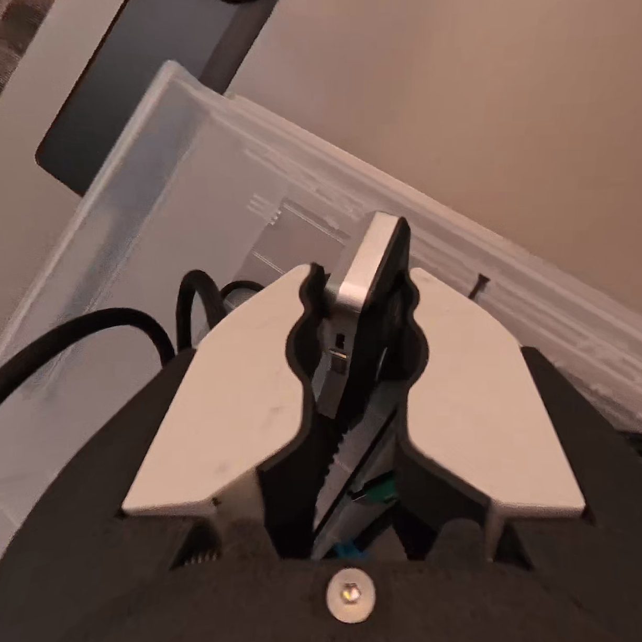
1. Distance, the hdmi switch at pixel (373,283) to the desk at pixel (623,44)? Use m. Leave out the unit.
0.212
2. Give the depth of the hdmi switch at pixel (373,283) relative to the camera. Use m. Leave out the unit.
0.115
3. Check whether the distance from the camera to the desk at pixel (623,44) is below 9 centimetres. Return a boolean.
false
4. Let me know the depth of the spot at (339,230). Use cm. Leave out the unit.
24.5
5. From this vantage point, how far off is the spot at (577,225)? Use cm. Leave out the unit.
20.1
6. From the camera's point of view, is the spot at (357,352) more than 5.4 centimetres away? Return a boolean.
true
